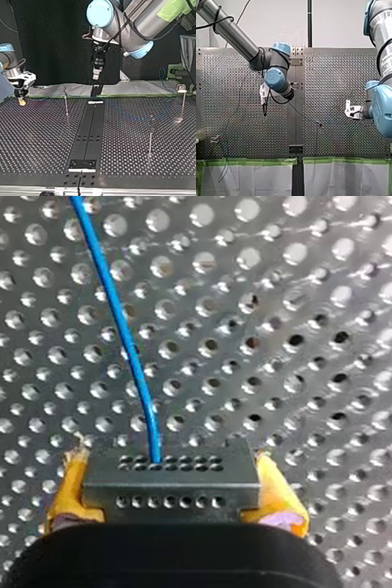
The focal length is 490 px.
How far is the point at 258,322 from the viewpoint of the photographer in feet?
0.768

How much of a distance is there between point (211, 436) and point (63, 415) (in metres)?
0.083

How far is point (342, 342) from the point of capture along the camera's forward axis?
0.235 metres

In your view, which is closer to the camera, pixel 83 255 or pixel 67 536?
pixel 67 536

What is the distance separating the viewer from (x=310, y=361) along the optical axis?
0.785 feet

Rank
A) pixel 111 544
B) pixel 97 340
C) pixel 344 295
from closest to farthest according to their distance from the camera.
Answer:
pixel 111 544
pixel 344 295
pixel 97 340

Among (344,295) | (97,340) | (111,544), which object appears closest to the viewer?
(111,544)

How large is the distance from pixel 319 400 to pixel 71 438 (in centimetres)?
13.5

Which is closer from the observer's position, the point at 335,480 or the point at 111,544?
the point at 111,544

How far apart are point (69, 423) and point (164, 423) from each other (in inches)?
2.16

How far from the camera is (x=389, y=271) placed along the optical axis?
21.9 cm

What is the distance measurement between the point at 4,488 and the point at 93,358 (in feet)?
0.347

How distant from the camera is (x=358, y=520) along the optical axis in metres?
0.264

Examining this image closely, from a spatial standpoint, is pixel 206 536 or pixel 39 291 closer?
pixel 206 536

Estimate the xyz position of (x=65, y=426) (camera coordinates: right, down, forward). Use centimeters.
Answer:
(-7.3, 2.0, 27.0)

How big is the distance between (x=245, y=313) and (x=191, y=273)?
0.102ft

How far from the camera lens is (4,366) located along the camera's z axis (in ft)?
0.858

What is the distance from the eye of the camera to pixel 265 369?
242 millimetres

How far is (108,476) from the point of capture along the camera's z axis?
11.5cm

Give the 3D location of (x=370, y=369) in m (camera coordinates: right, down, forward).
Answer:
(0.080, -0.010, 0.235)

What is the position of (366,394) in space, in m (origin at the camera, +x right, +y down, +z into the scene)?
(0.080, 0.001, 0.239)

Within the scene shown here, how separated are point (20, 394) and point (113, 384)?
0.055 m

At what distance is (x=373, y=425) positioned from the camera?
244 millimetres
